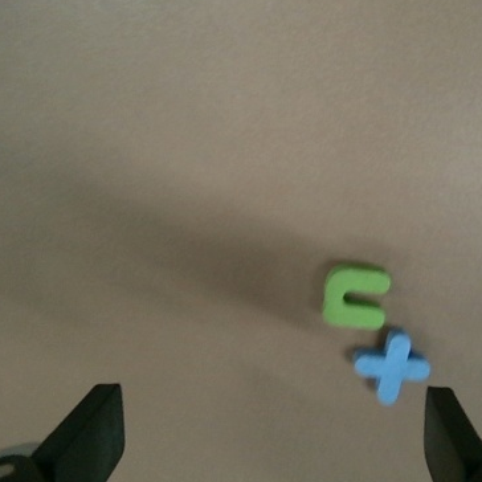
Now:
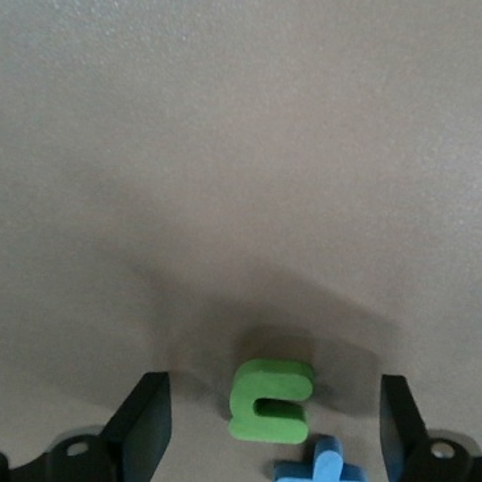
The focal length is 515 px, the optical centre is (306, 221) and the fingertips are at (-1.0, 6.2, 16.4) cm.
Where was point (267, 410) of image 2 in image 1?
[353, 301]
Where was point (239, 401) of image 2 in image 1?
[331, 294]
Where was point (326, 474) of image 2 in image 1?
[396, 355]
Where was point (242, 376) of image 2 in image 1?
[335, 274]
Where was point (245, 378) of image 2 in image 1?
[337, 275]
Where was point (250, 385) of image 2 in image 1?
[342, 281]
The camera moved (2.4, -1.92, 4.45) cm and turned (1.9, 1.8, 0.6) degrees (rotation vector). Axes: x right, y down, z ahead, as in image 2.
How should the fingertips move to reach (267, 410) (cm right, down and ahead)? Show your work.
Same point in image 1: (353, 301)
Lens distortion: small
Corrected for the turn = (353, 301) rotated by (-1.9, -1.8, -0.6) degrees = (338, 318)
Shift in y = 318 - 410 = -92 px
Pixels from centre = 318 - 221 = 97 px
Depth = (focal length × move down - pixels from centre × move ahead) / shift = (515 × (-1.92) - 97 × 4.45) / (-92) = (-988.8 - 431.65) / (-92) = -1420.45 / (-92) = 15.4 cm
Right of the camera = (x - centre x) × depth / focal length = (267 - 306) × 15.4 / 515 = -1.2 cm
Down from the camera = (y - centre y) × depth / focal length = (410 - 221) × 15.4 / 515 = 5.7 cm
From the fingertips = (right, down, depth) - fingertips = (-1.2, 5.7, 15.4) - (-1.0, 6.2, 16.4) = (-0.2, -0.5, -1.0) cm
Between the fingers? yes
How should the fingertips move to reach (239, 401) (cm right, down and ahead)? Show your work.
Same point in image 1: (331, 294)
Lens distortion: small
Corrected for the turn = (331, 294) rotated by (-1.9, -1.8, -0.6) degrees = (316, 311)
Shift in y = 311 - 401 = -90 px
Pixels from centre = 311 - 221 = 90 px
Depth = (focal length × move down - pixels from centre × move ahead) / shift = (515 × (-1.92) - 90 × 4.45) / (-90) = (-988.8 - 400.5) / (-90) = -1389.3 / (-90) = 15.4 cm
Right of the camera = (x - centre x) × depth / focal length = (239 - 306) × 15.4 / 515 = -2.0 cm
Down from the camera = (y - centre y) × depth / focal length = (401 - 221) × 15.4 / 515 = 5.4 cm
From the fingertips = (right, down, depth) - fingertips = (-2.0, 5.4, 15.4) - (-1.0, 6.2, 16.4) = (-1.0, -0.8, -1.0) cm
Between the fingers? yes
